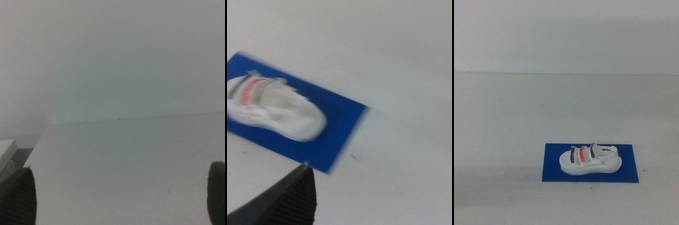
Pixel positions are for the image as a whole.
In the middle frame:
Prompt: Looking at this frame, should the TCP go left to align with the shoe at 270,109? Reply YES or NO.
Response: YES.

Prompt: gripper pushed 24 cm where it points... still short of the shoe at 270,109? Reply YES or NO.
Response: NO.

